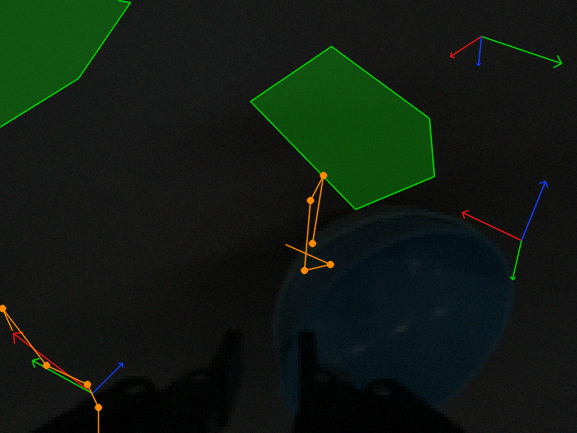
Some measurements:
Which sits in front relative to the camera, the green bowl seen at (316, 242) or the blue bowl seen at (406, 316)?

the green bowl

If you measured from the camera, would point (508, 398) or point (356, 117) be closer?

point (356, 117)

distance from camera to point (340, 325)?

approx. 233 millimeters

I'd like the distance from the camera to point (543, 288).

approx. 262 millimeters

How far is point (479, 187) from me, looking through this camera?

approx. 227 millimeters

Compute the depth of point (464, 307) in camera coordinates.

approx. 208 millimeters

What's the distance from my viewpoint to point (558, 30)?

approx. 197 millimeters

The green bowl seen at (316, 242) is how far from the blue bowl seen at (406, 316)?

approx. 87 millimeters

